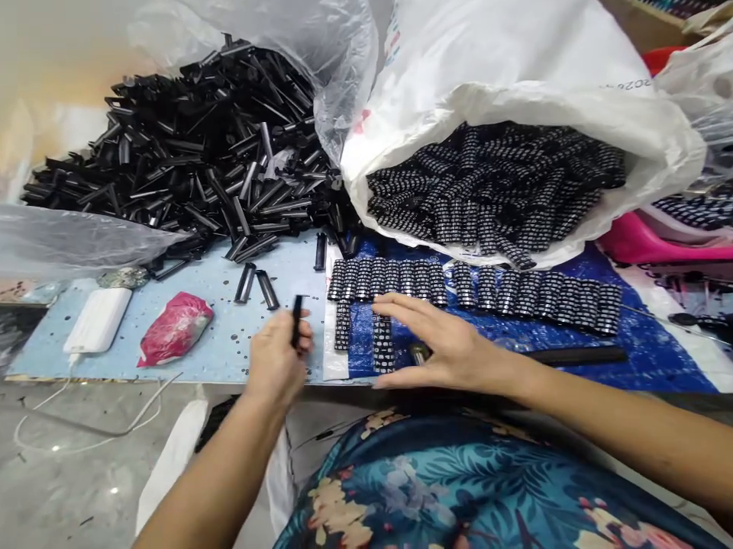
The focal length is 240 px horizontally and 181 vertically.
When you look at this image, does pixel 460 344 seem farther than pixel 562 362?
No

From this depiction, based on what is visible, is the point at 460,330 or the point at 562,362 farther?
the point at 562,362

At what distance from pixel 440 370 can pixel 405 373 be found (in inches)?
1.30

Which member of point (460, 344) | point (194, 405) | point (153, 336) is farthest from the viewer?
point (194, 405)

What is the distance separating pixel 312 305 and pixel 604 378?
0.395 meters

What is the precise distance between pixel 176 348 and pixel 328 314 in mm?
239

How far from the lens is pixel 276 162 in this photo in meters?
0.440

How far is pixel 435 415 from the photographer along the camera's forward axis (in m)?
0.348

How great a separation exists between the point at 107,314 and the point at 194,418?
0.285m

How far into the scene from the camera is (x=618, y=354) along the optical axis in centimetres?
38.0

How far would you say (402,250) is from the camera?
0.448 metres

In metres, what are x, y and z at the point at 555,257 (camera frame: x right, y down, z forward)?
(0.282, -0.036, 0.437)

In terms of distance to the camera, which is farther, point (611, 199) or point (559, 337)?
point (611, 199)

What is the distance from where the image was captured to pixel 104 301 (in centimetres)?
34.7

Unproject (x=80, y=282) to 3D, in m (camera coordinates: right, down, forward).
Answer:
(-0.622, 0.023, 0.402)

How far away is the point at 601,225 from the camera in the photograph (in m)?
0.376

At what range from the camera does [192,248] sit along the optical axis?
16.28 inches

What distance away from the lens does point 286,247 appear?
45.3 centimetres

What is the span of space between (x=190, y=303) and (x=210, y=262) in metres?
0.133

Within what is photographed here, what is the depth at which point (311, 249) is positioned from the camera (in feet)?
1.486

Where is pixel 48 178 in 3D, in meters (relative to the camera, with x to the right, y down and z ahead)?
(-0.675, -0.275, 0.377)

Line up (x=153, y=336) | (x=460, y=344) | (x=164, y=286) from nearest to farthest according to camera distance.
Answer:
1. (x=460, y=344)
2. (x=153, y=336)
3. (x=164, y=286)

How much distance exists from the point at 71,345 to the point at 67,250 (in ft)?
0.712
